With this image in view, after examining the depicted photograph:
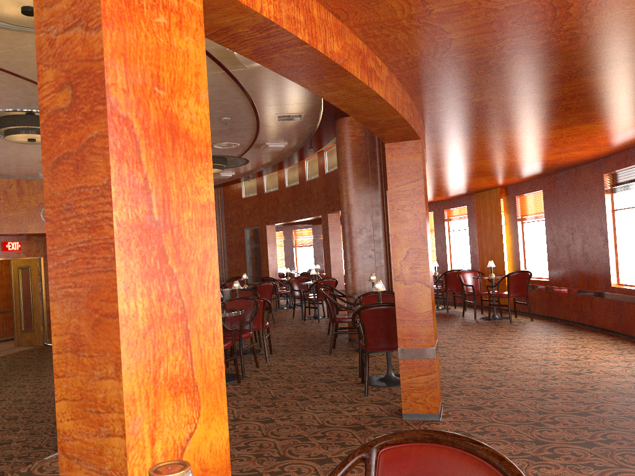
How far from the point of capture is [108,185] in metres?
1.25

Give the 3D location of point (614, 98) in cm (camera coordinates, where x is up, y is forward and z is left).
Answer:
(106, 398, -215)

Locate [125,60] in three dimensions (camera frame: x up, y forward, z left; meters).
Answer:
(0.44, 1.30, 0.45)

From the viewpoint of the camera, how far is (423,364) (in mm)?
4018

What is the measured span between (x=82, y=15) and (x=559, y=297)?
838cm

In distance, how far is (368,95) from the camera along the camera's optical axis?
9.16 feet

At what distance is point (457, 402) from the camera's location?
442 centimetres

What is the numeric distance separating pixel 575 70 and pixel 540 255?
6.29 m

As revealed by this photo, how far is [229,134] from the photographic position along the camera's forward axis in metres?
8.51

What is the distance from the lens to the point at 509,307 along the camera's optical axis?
858 centimetres

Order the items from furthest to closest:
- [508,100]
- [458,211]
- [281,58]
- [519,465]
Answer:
1. [458,211]
2. [508,100]
3. [519,465]
4. [281,58]

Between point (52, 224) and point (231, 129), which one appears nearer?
point (52, 224)

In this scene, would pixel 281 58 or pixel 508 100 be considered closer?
pixel 281 58

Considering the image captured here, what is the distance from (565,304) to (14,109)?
7.91 meters

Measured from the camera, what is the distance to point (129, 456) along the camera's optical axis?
4.06 ft

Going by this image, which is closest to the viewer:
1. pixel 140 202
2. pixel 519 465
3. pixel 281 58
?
pixel 140 202

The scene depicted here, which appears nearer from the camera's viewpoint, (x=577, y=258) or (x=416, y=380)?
(x=416, y=380)

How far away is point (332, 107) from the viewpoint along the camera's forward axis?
23.4 feet

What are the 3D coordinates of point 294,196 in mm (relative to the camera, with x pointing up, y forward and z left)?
(1112, 12353, 522)

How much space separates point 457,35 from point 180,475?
7.88 ft

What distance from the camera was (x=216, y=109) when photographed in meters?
7.07

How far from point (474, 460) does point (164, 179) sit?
99 centimetres

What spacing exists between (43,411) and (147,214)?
20.7 ft
